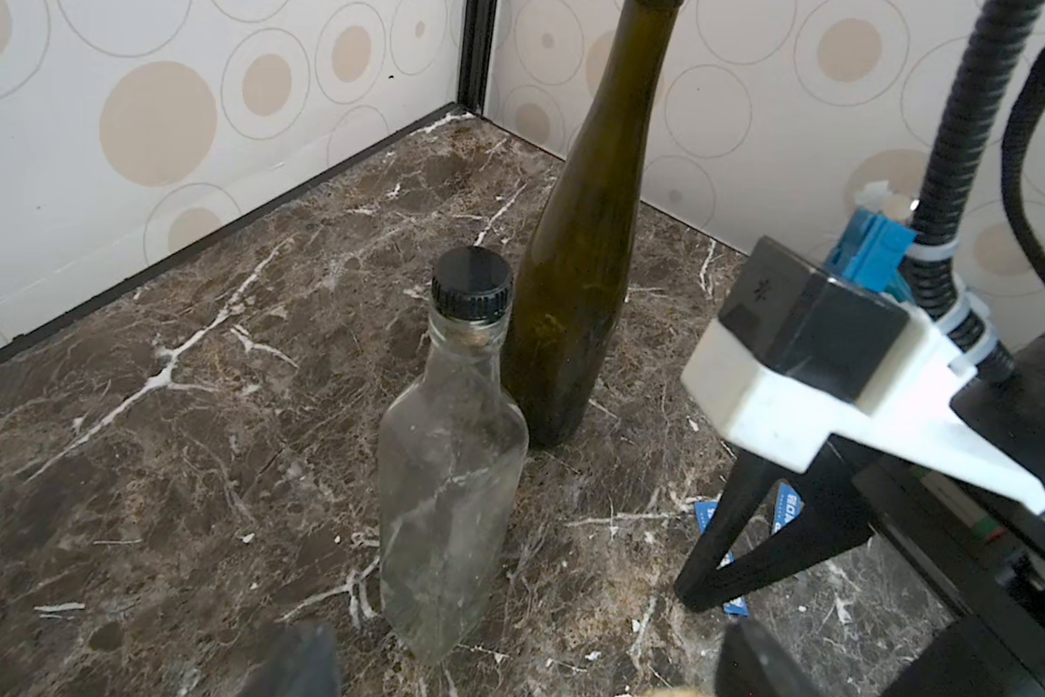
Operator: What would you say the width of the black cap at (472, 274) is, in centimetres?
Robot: 3 centimetres
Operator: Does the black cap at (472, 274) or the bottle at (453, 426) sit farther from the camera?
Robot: the bottle
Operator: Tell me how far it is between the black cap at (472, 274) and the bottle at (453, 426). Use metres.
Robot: 0.07 metres
